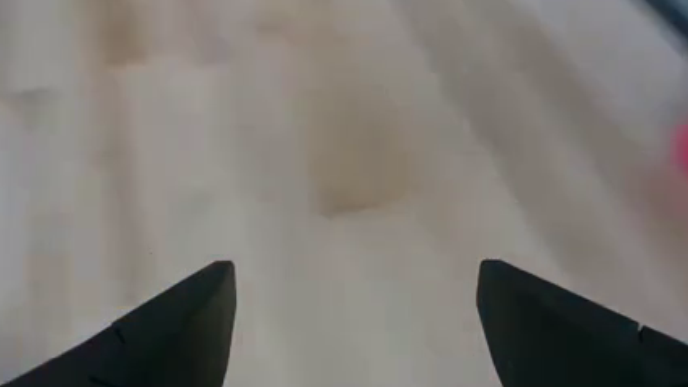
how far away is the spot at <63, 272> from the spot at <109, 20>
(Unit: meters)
~0.17 meters
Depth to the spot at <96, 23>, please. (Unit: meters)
~0.32 meters
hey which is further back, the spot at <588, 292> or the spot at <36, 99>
The spot at <36, 99>
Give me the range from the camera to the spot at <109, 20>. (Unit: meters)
~0.32 meters
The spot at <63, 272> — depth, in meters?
~0.23 meters
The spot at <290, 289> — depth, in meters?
~0.23 meters
